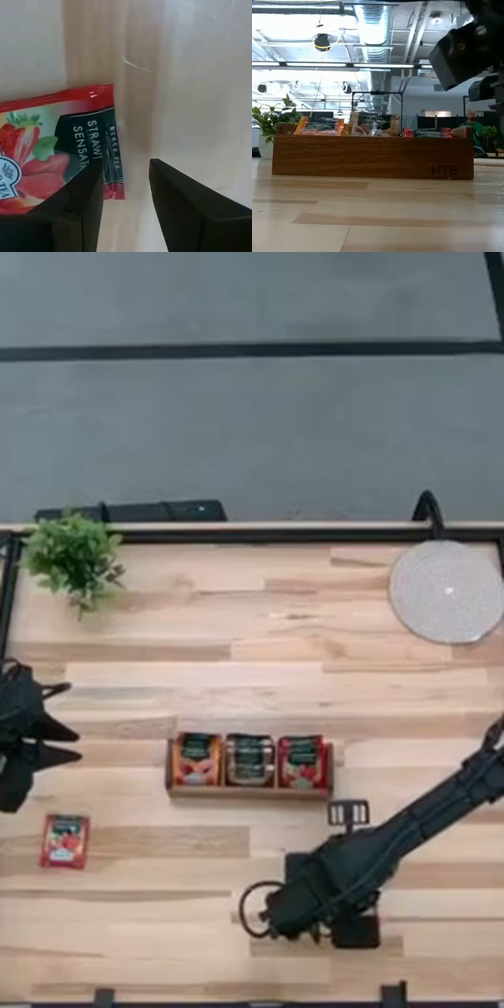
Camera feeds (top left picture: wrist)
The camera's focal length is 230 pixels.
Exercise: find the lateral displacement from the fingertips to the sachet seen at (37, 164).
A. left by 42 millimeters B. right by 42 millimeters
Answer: A
